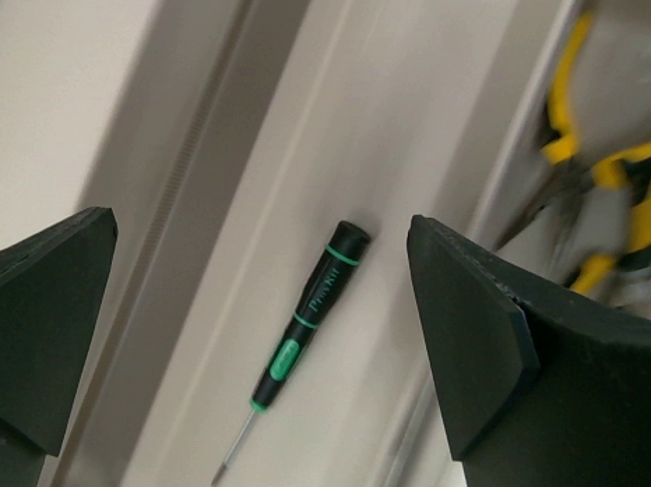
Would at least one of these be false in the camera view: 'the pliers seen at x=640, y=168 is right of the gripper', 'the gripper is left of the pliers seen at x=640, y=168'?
No
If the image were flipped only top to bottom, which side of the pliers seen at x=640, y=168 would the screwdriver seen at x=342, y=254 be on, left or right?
Left
